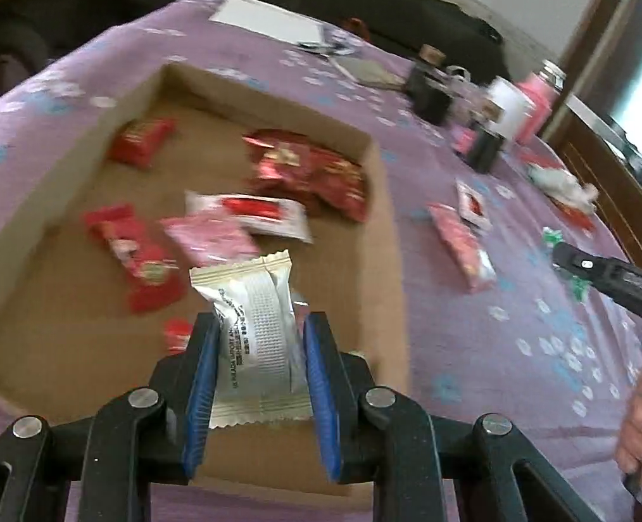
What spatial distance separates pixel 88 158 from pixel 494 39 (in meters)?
1.881

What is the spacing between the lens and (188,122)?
30.2 centimetres

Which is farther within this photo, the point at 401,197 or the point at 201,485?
the point at 401,197

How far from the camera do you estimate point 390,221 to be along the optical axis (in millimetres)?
268

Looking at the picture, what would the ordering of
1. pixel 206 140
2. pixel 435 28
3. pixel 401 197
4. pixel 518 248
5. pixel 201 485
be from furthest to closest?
pixel 435 28 → pixel 518 248 → pixel 401 197 → pixel 206 140 → pixel 201 485

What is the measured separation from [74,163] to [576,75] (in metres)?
2.017

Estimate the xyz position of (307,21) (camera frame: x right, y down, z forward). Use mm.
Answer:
(-12, -458, 653)

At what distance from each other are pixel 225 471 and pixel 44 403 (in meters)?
0.086

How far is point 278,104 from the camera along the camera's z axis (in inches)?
12.55

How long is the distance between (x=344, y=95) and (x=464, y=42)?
54.19 inches

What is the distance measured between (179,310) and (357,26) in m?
1.274

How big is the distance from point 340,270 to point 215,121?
0.174 meters

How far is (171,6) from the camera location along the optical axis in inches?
19.15

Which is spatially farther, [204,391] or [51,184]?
[51,184]

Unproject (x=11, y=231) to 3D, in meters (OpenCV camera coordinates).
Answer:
(-0.146, -0.011, 0.144)

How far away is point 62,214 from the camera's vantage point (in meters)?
0.192

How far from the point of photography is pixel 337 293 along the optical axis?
252 millimetres

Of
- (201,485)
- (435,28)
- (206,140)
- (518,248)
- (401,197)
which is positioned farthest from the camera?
(435,28)

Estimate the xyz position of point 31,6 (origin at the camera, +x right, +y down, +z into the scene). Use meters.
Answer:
(-0.918, -0.824, 0.801)

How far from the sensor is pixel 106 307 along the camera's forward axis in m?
0.175

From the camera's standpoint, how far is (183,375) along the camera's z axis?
0.087 meters

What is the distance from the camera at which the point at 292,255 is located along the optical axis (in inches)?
10.04

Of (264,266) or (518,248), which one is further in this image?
(518,248)
